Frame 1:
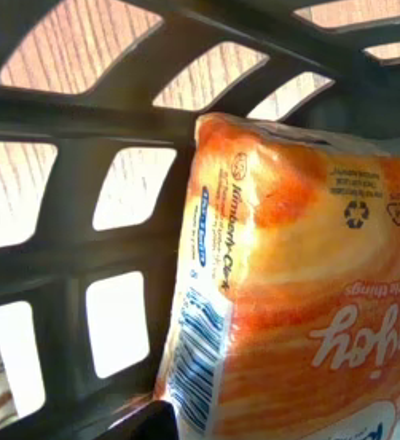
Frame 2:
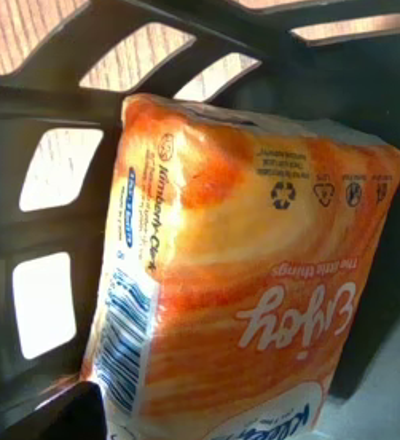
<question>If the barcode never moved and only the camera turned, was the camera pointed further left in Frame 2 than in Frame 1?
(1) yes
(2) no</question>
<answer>(2) no</answer>
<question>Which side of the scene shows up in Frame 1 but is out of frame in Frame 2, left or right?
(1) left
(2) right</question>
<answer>(1) left</answer>
